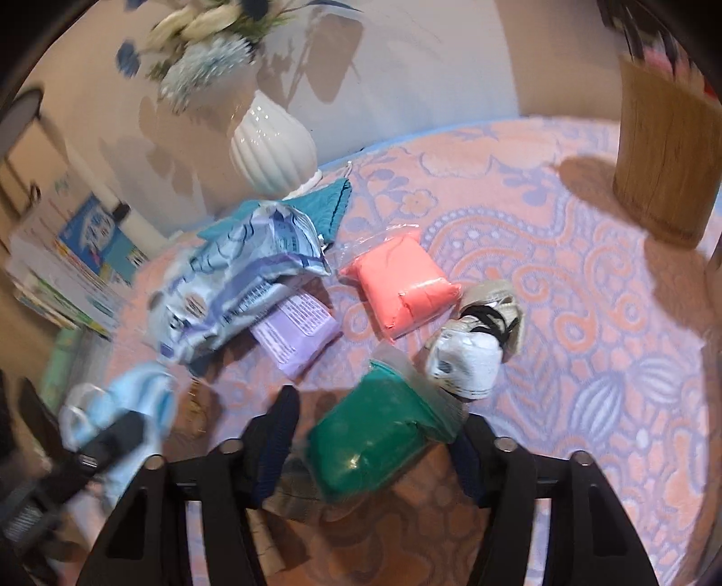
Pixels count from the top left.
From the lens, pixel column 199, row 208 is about 15.4 inches away.
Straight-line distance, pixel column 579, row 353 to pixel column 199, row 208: 20.6 inches.
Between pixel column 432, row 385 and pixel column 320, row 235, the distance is 5.4 inches.
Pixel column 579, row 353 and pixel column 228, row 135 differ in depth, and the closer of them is pixel column 579, row 353.
